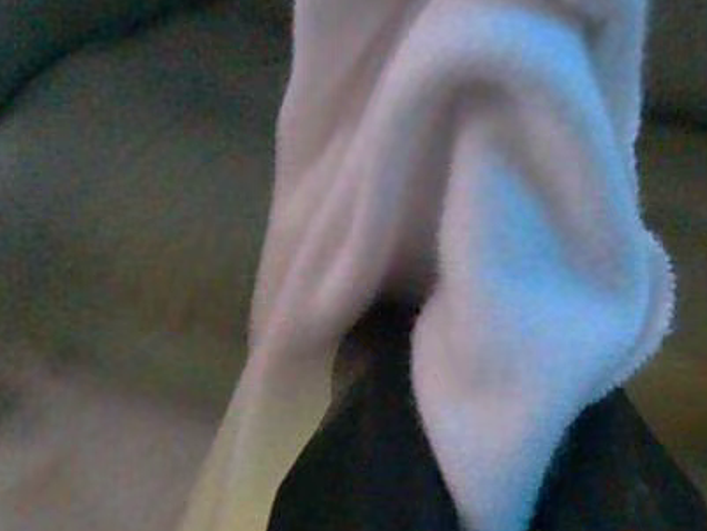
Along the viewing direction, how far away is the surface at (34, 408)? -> approximately 92.5 centimetres
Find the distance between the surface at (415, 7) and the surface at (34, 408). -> approximately 97.1 centimetres
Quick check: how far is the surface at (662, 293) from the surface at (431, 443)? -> approximately 2.5 centimetres
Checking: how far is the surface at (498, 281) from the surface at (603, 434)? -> approximately 1.6 centimetres
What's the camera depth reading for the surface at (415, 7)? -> approximately 6.9 centimetres
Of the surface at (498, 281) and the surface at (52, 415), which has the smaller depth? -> the surface at (498, 281)
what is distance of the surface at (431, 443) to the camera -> approximately 6.0 centimetres
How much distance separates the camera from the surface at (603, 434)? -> approximately 6.0 centimetres
